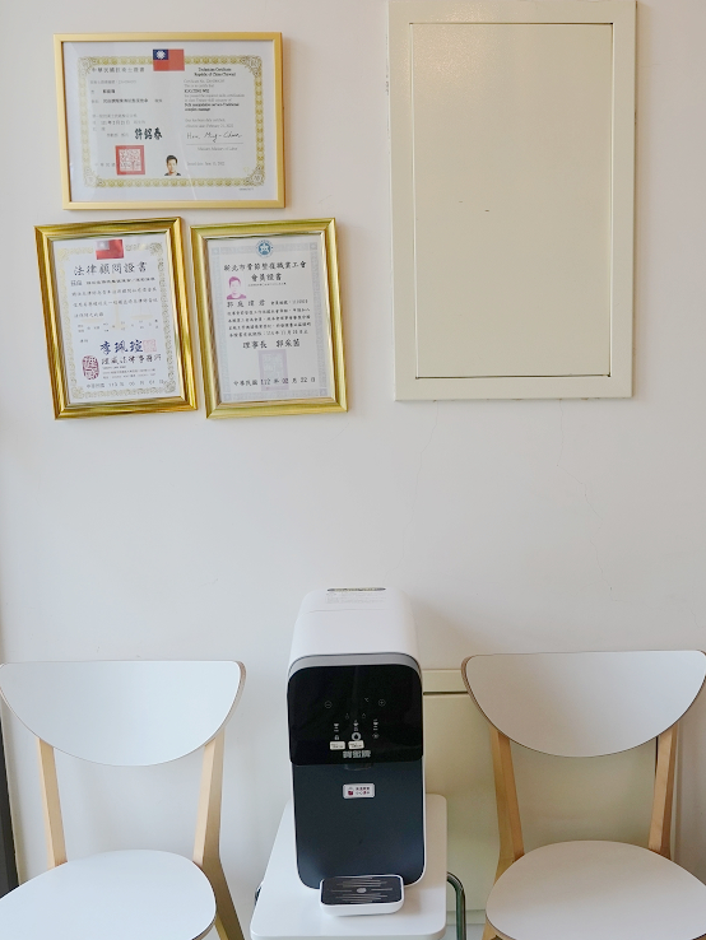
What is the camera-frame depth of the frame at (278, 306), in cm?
207.2
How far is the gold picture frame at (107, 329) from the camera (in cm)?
206.0
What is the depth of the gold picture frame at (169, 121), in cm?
200.5
